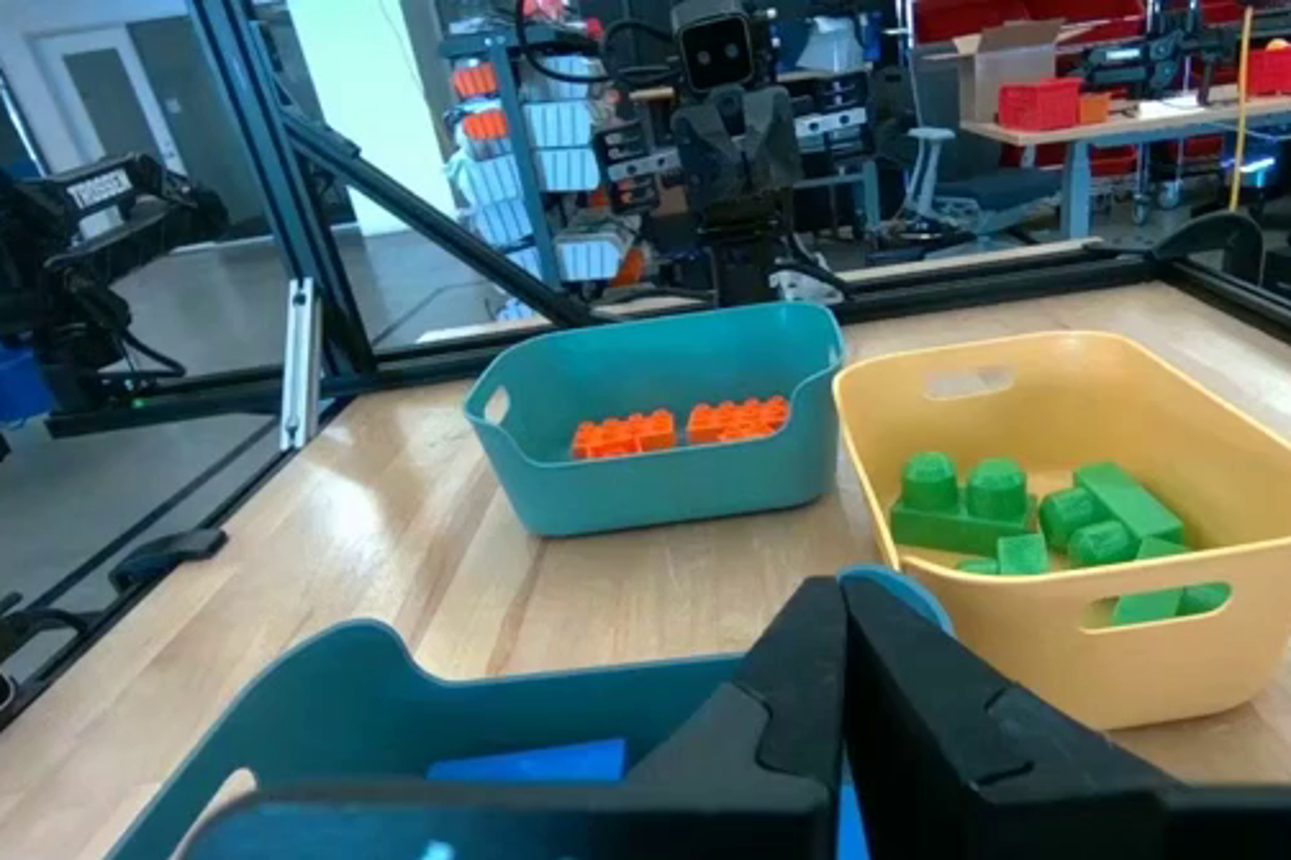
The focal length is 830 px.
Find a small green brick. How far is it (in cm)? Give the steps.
Position in the image: (1102, 542)
Endpoints: (1068, 548), (1136, 539)
Size in pixels = √((1136 - 1068)² + (548 - 539)²) = 69 px
True size ≈ 2.6 cm
Distance = focal length × true size / size in pixels = 830 × 2.6 / 69 = 31.3 cm
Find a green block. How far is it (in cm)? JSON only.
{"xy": [1102, 478], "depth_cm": 36.1}
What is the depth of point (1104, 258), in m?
0.74
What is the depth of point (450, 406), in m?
0.66
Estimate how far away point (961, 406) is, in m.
0.42
